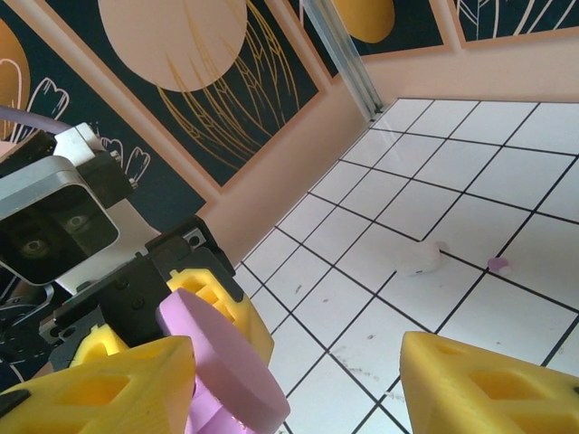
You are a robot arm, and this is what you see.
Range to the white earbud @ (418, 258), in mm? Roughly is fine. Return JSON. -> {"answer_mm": 476}
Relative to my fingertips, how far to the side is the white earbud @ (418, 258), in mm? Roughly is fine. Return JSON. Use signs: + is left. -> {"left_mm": -169}
